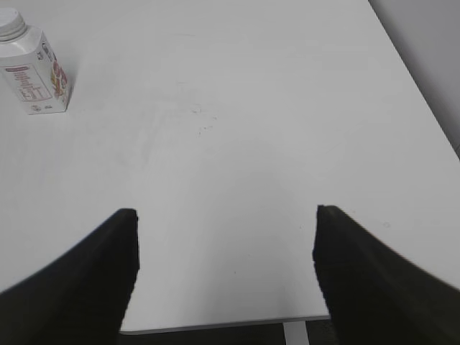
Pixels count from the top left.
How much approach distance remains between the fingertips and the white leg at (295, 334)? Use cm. 13.0cm
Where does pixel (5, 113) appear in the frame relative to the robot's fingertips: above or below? above
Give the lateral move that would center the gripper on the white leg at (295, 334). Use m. right by 0.063m
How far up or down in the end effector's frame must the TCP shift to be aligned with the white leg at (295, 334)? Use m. down by 0.210m
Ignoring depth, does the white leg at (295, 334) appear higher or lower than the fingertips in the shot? lower
